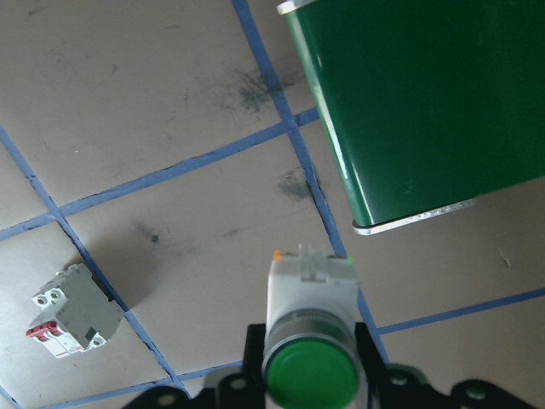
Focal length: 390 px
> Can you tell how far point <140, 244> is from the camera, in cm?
38.7 centimetres.
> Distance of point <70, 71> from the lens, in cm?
31.9 centimetres.
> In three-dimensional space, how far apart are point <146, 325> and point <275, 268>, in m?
0.350 metres.
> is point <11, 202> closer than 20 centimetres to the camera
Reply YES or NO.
NO.
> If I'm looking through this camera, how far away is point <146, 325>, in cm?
43.4 centimetres.
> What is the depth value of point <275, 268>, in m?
0.135 metres.
